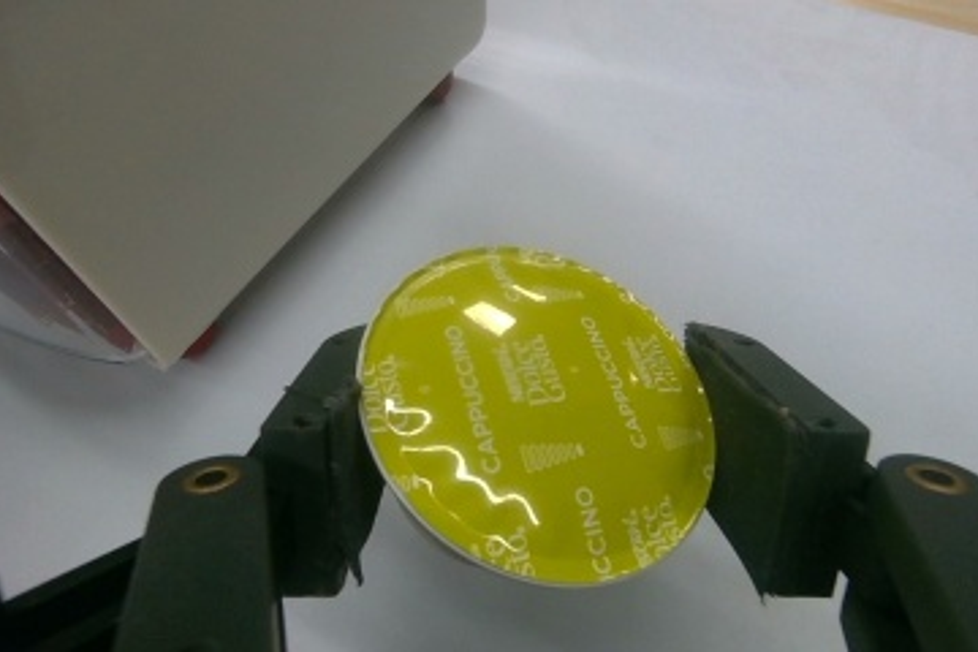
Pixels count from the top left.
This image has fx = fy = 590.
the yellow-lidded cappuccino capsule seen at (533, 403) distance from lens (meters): 0.087
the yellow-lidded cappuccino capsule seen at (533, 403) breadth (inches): 2.2
